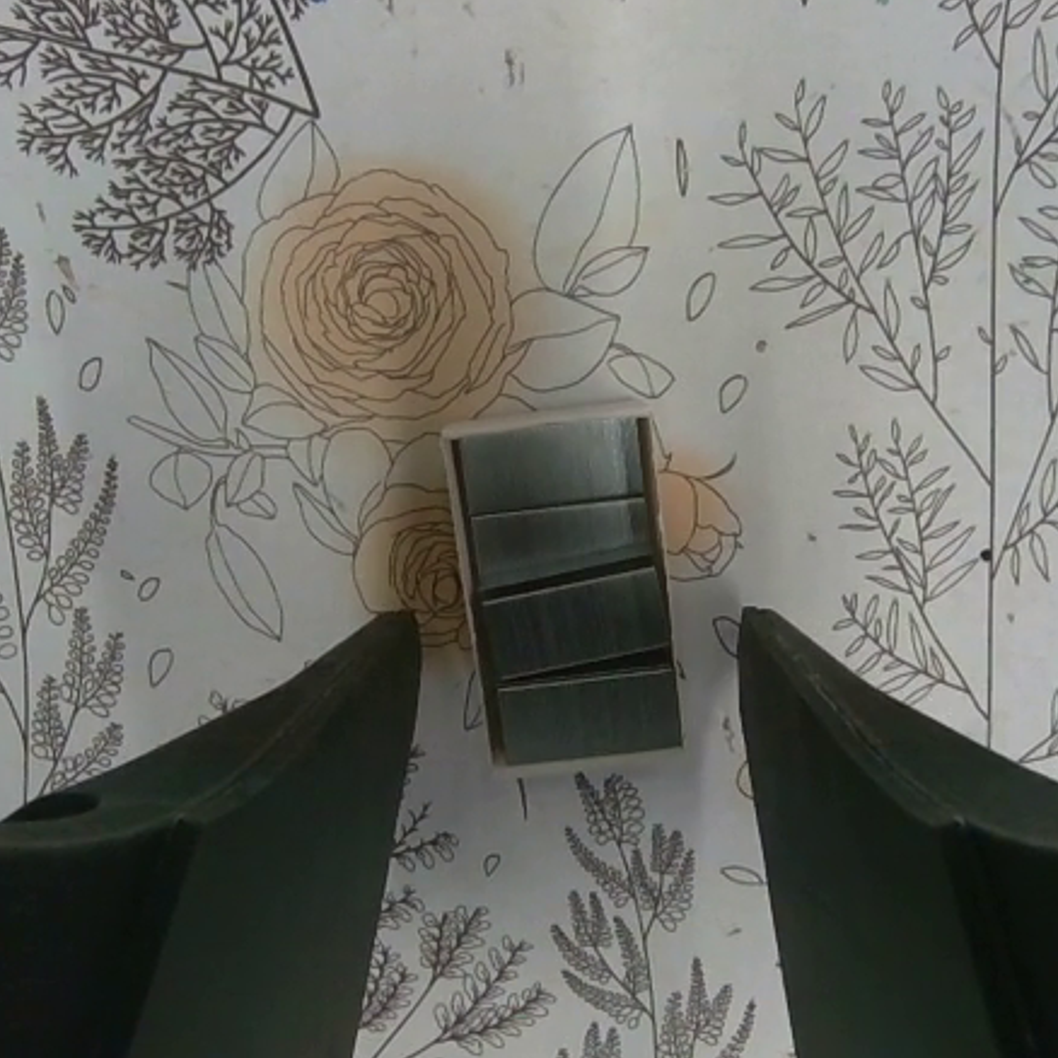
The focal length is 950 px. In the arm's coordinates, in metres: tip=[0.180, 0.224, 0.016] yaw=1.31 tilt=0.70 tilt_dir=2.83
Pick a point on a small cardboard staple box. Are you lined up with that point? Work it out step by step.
Small cardboard staple box: pixel (554, 503)
Spot straight below the gripper: (576, 630)
Offset right in the picture ≈ -0.003 m
Offset up in the picture ≈ 0.021 m
Picture right, in the arm's axes = (cos(yaw), sin(yaw)) = (cos(1.31), sin(1.31)) = (0.258, 0.966)
Picture up, in the arm's axes = (-sin(yaw), cos(yaw)) = (-0.966, 0.258)
Move = offset right · picture right + offset up · picture up = -0.003 · (0.258, 0.966) + 0.021 · (-0.966, 0.258) = (-0.021, 0.003) m
New position = tip + move = (0.180, 0.224) + (-0.021, 0.003) = (0.159, 0.227) m
Length of the move = √((-0.021)² + 0.003²) = 0.021 m
Lined up (within 0.02 m)? 0.021 ≥ 0.02, so no
